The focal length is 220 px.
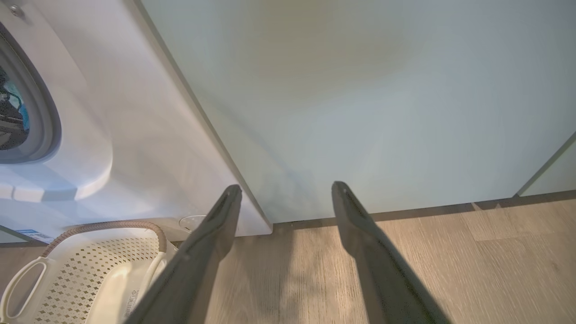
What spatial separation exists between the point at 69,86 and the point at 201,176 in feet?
0.534

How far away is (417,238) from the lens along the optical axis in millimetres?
422

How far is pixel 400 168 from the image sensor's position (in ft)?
0.938

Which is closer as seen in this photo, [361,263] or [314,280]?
[361,263]

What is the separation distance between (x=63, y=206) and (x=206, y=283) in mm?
471

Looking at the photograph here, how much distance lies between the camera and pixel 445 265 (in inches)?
15.11

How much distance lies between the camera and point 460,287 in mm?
358

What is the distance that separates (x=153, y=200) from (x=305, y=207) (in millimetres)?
240

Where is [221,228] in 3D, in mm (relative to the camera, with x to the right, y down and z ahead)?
(-24, 25, 80)

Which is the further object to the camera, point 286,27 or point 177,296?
point 286,27

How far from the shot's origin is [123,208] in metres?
0.363

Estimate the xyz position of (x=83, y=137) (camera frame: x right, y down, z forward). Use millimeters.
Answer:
(-251, -30, 261)

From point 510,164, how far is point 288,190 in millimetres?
306

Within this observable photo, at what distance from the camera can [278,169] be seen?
0.282 meters

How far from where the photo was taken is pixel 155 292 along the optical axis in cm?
5.6

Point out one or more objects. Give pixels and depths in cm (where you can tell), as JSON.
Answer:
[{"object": "basket", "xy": [104, 265], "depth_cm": 48.0}, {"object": "grey rubber ring", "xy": [47, 131]}, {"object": "white washing machine", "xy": [135, 135], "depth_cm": 23.4}, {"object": "pale green cabinet", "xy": [360, 90], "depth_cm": 19.7}]

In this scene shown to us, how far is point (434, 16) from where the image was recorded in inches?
5.95

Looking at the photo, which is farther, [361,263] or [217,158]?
[217,158]
